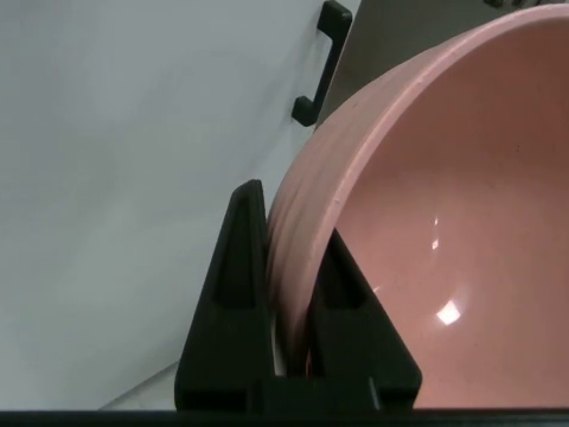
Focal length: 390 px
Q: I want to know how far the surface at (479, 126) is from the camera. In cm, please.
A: The surface at (479, 126) sits about 14.1 cm away.
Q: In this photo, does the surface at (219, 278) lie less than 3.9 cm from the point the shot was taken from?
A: no
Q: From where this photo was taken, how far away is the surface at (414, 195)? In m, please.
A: It's roughly 0.156 m from the lens.
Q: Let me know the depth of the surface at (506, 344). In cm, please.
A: About 16.2 cm.
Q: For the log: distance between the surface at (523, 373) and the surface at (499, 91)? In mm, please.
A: Somewhere around 107 mm.
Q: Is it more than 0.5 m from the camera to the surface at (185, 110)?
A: no
